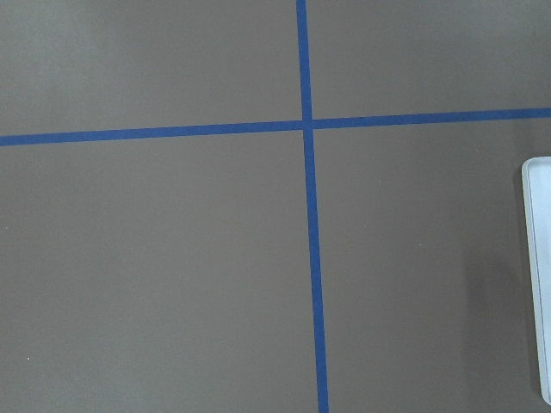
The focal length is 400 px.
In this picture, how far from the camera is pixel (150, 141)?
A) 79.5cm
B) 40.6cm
B
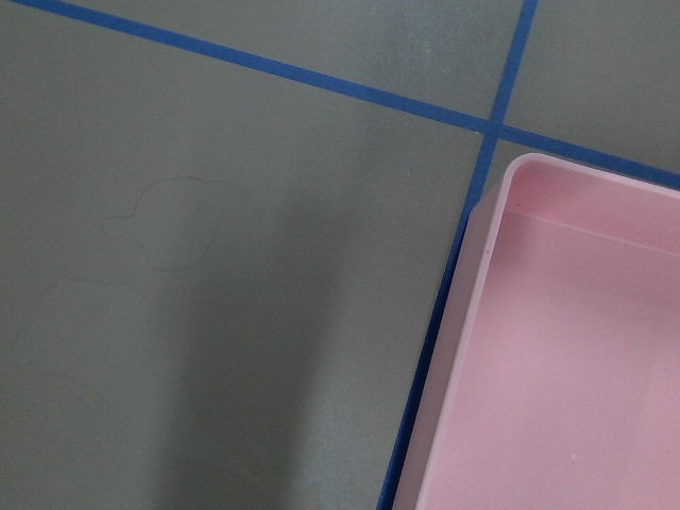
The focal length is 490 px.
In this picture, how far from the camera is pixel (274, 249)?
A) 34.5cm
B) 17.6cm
A
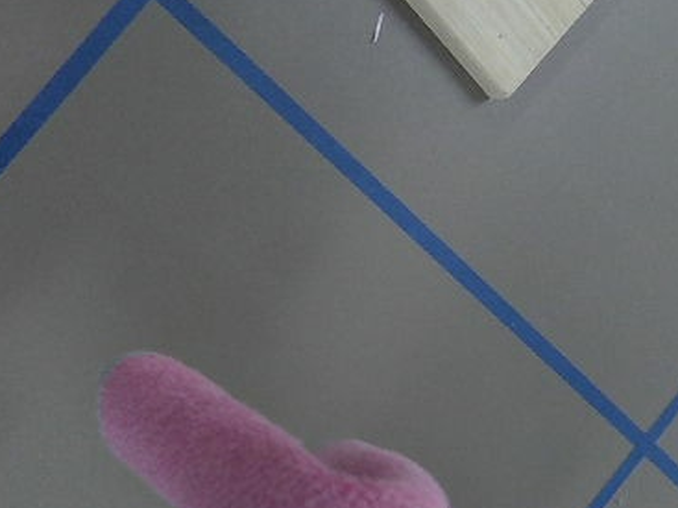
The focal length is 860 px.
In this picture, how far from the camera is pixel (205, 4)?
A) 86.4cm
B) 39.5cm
B
